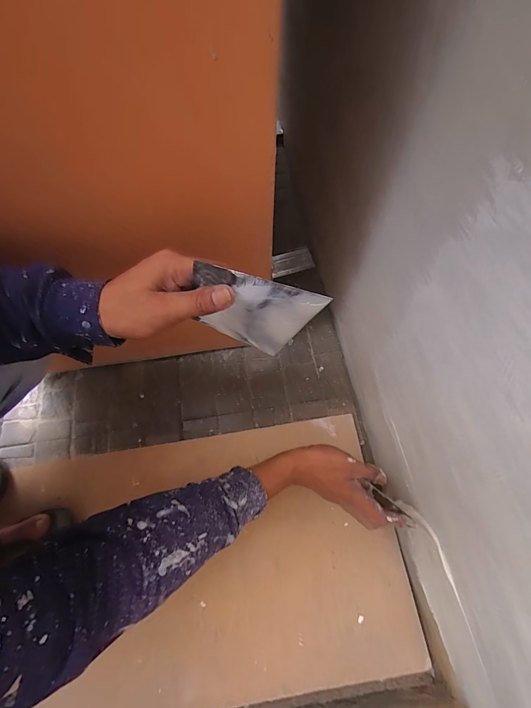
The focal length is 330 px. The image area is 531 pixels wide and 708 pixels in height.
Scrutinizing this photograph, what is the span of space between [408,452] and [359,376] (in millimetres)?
160

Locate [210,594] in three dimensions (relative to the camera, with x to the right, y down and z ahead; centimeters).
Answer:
(-7.4, 32.5, 44.9)

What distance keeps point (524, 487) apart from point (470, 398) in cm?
7.1

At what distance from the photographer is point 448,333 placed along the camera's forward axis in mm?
283

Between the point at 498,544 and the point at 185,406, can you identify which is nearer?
the point at 498,544

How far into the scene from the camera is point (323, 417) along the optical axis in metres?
0.539

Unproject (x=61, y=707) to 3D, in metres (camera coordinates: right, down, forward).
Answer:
(-0.250, 0.433, 0.408)

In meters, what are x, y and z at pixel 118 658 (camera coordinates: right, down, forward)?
(-0.186, 0.384, 0.421)

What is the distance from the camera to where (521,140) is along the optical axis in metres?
0.187

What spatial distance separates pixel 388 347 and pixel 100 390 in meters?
0.473

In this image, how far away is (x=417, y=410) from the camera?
1.212 ft

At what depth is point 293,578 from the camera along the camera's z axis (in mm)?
452

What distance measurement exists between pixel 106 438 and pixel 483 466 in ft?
1.690

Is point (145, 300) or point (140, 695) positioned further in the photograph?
point (140, 695)

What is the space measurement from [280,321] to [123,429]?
0.390m

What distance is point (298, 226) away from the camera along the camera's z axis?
2.580 feet

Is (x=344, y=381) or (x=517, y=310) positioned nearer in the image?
(x=517, y=310)

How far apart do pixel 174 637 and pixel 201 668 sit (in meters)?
0.048

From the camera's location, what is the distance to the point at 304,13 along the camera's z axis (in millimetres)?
464

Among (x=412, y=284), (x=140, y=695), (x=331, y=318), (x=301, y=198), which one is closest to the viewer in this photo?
(x=412, y=284)

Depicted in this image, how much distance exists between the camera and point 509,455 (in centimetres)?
23.5

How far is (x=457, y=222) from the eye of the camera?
0.808 feet

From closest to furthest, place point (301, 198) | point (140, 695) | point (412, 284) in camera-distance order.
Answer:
point (412, 284) < point (140, 695) < point (301, 198)
